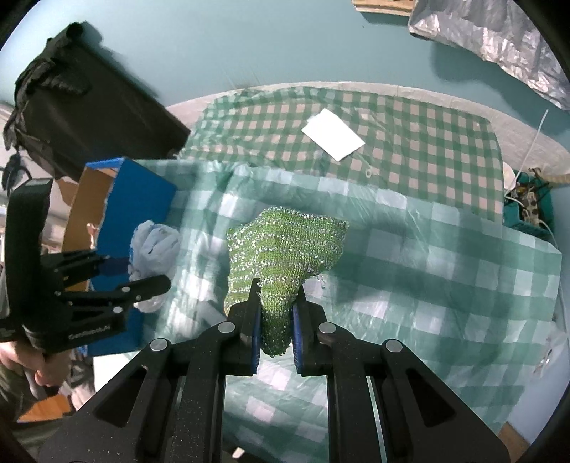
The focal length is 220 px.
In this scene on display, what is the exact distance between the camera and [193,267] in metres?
0.285

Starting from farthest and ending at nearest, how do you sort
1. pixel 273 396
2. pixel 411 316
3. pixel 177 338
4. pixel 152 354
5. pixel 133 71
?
pixel 133 71, pixel 177 338, pixel 273 396, pixel 411 316, pixel 152 354

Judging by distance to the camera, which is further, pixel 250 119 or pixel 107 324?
pixel 250 119

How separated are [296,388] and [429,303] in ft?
0.565

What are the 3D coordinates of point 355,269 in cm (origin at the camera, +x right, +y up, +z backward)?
(8.2, -4.1, -21.5)

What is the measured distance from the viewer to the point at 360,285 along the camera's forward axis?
20.9cm

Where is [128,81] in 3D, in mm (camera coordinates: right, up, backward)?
(-714, 721, -692)

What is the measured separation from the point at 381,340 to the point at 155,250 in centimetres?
23.1

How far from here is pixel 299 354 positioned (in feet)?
0.224

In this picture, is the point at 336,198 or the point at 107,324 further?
the point at 336,198

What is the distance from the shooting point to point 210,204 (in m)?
0.300

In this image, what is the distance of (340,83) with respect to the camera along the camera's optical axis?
2.014ft

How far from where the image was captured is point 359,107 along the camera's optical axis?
592 mm

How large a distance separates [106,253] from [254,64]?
2.465 ft

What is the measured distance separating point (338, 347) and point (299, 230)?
0.066m

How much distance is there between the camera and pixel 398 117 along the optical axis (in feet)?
1.808

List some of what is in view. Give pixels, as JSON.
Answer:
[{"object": "black bag", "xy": [86, 110]}, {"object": "sparkly green mesh cloth", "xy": [285, 246]}]

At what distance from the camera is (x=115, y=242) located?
24.5cm
